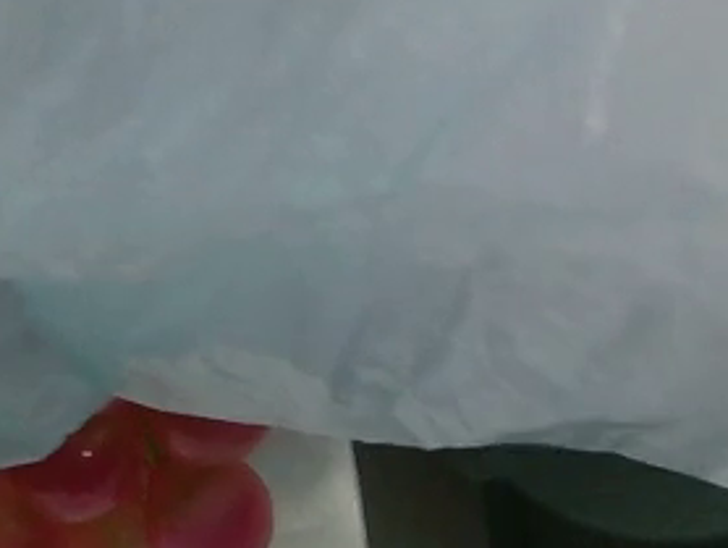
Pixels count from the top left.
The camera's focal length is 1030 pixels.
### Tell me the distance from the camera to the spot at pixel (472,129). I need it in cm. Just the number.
15.4

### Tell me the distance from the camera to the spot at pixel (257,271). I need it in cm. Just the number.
13.3

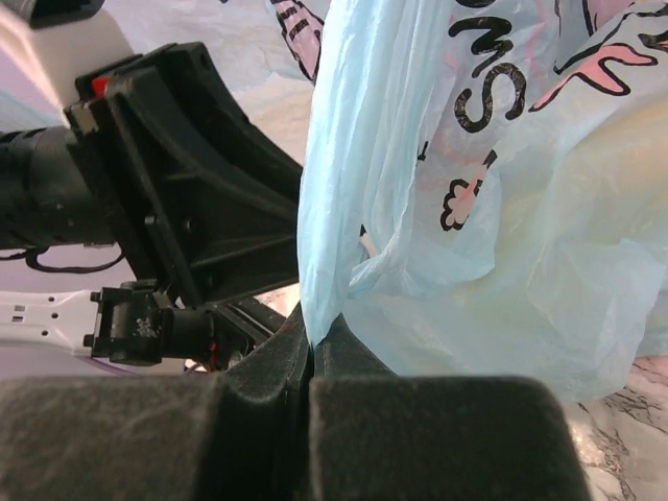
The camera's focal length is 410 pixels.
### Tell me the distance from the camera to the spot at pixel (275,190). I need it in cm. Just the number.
19.6

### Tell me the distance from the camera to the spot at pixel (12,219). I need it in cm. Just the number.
17.6

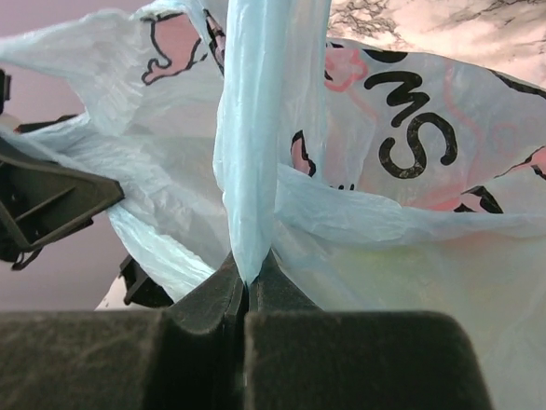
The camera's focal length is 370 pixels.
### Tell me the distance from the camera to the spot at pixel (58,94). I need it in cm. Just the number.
59.0

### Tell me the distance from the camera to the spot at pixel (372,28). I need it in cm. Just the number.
41.8

